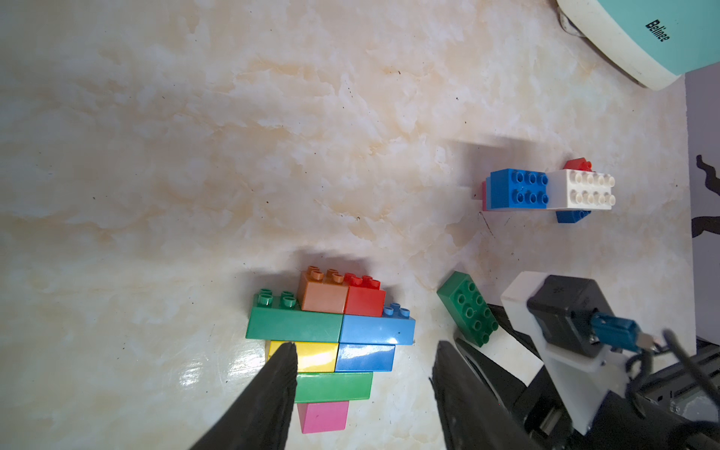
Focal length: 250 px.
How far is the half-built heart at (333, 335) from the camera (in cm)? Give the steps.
Physical span ≈ 9.6 cm
Edge pixels: (300, 277), (369, 395)
Span in the image = sqrt((369 - 300)^2 + (395 - 277)^2) = 137 px
Depth = focal length * physical span / span in the image = 250 * 9.6 / 137 = 17.5 cm
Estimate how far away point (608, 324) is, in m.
0.135
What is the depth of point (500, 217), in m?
0.285
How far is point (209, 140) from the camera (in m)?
0.180
